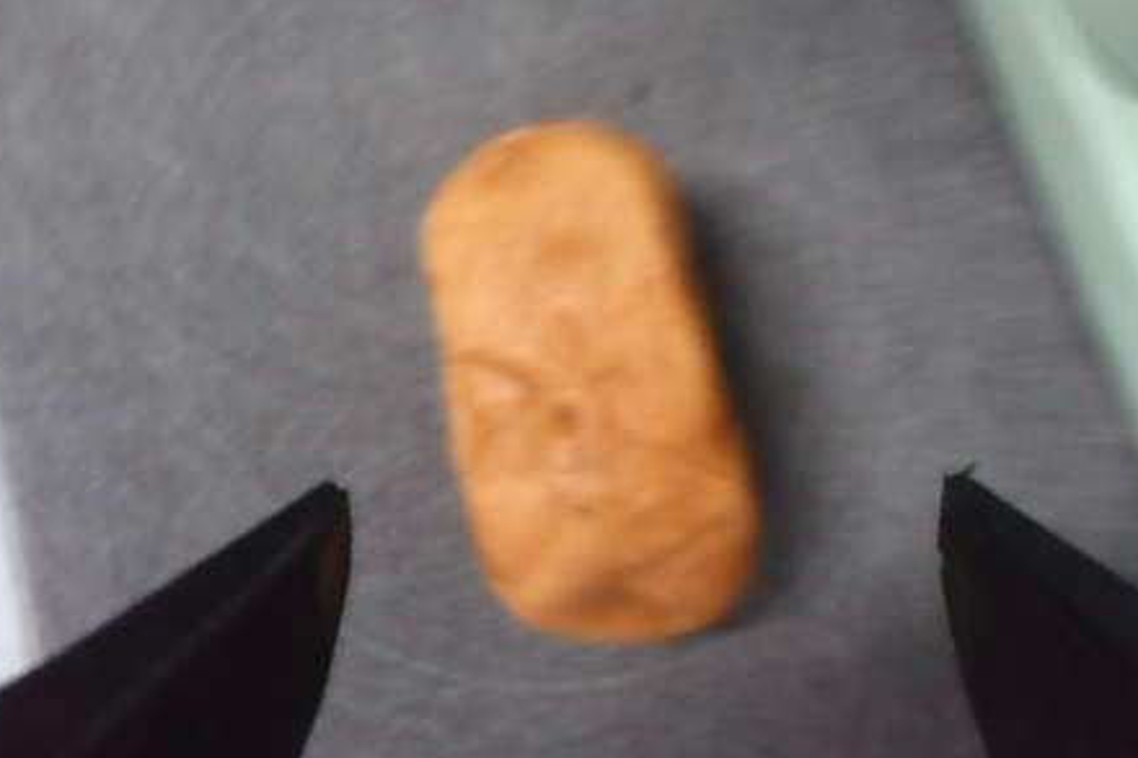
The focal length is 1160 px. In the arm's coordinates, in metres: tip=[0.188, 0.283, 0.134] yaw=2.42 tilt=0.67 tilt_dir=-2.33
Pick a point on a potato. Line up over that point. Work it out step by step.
Potato: at (585, 373)
Where the gripper would land: (631, 546)
Gap right in the image ~ -0.008 m
Gap up in the image ~ 0.027 m
Image right, in the arm's axes = (cos(yaw), sin(yaw)) = (cos(2.42), sin(2.42)) = (-0.751, 0.661)
Image up, in the arm's axes = (-sin(yaw), cos(yaw)) = (-0.661, -0.751)
Move = gap right * image right + gap up * image up = -0.008 * (-0.751, 0.661) + 0.027 * (-0.661, -0.751) = (-0.012, -0.026) m
New position = tip + move = (0.188, 0.283) + (-0.012, -0.026) = (0.176, 0.257) m
Distance to move = sqrt((-0.012)**2 + (-0.026)**2) = 0.029 m
Already lined up (within 0.02 m)? 0.029 >= 0.02, so no
